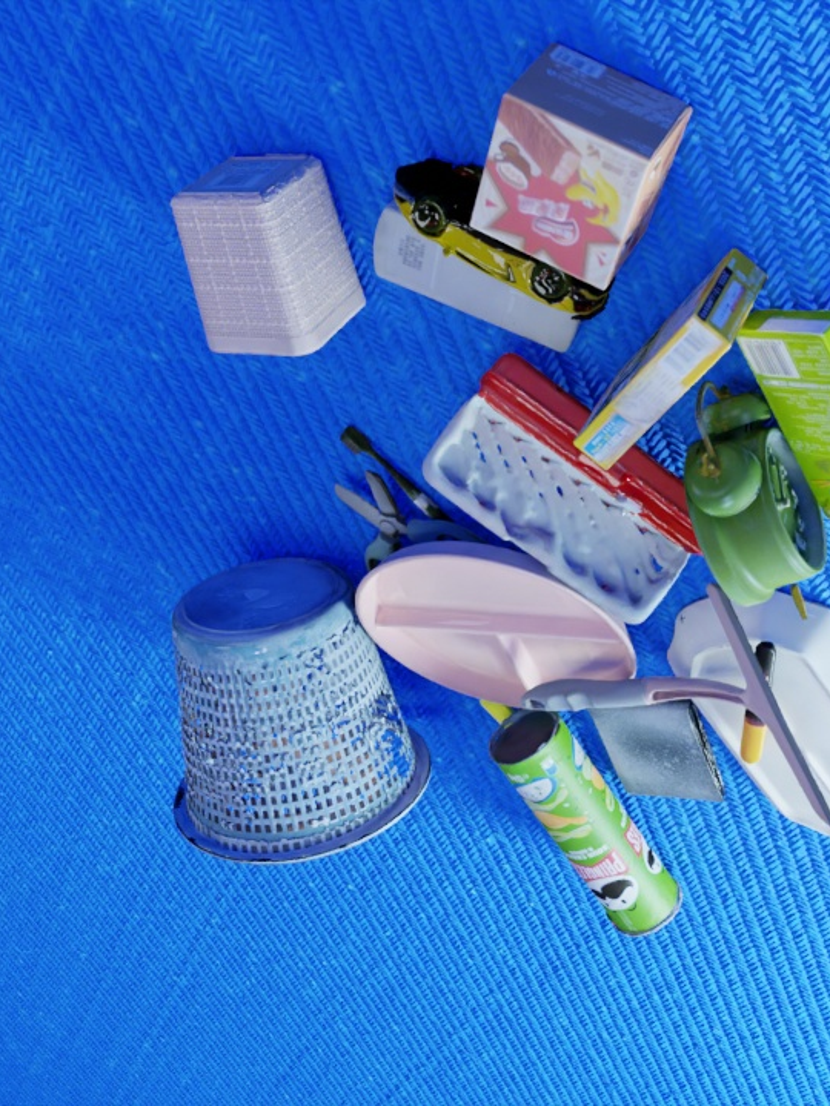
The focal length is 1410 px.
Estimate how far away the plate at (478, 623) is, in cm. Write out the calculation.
Opposite edges: (359, 581), (635, 673)
Physical size parallel to the image plane ≈ 23.2 cm
Size in pixels = √((635 - 359)² + (673 - 581)²) = 291 px
Distance = focal length × physical size / size in pixels = 1410 × 23.2 / 291 = 112.4 cm
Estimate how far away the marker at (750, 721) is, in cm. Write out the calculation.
Opposite edges: (766, 641), (750, 764)
Physical size parallel to the image plane ≈ 9.3 cm
Size in pixels = √((766 - 750)² + (764 - 641)²) = 124 px
Distance = focal length × physical size / size in pixels = 1410 × 9.3 / 124 = 105.8 cm
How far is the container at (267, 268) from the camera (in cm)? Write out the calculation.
Opposite edges: (241, 155), (296, 357)
Physical size parallel to the image plane ≈ 14.2 cm
Size in pixels = √((296 - 241)² + (357 - 155)²) = 209 px
Distance = focal length × physical size / size in pixels = 1410 × 14.2 / 209 = 95.8 cm
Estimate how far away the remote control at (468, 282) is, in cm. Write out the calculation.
Opposite edges: (374, 234), (568, 349)
Physical size parallel to the image plane ≈ 15.1 cm
Size in pixels = √((568 - 374)² + (349 - 234)²) = 226 px
Distance = focal length × physical size / size in pixels = 1410 × 15.1 / 226 = 94.2 cm
